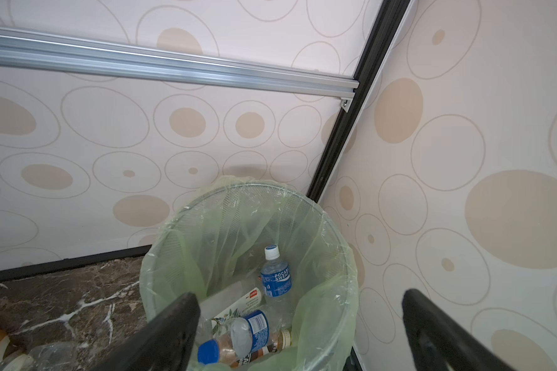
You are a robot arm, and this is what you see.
To guard the green liner located at [182, 256] against a sideways collision with the binned bottles located at [276, 278], on which side of the green liner located at [182, 256] should a bumper go, right or left?
Right.
If this image were rotated 180 degrees, which side of the gripper would the green liner located at [182, 256] be on, right or left?
Right.
Scanning the gripper right-to-left across the camera view, does it line up with the binned bottles located at [276, 278] before or after crossing where it is now?
After.
